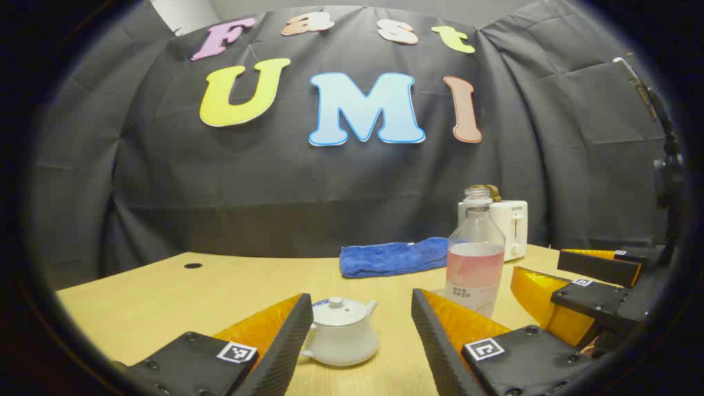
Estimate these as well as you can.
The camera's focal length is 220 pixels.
How much deeper does pixel 276,240 sit in the image than pixel 435,285? Give it in cm. Round it.
~28 centimetres.
How far from the camera would you say the white teapot located at 340,332 is? Give it in cm. Round it.
~17 centimetres.
Range to pixel 461,142? Give it in cm. Round it.
~69 centimetres.
Pixel 172,192 — depth? Give it in cm. Round it.
~64 centimetres.
